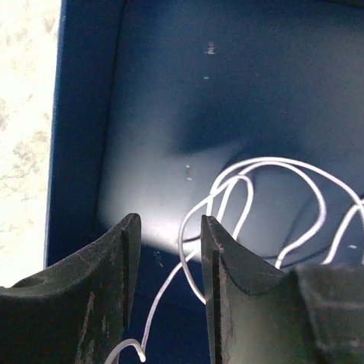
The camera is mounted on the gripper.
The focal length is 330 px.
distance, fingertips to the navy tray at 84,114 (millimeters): 62
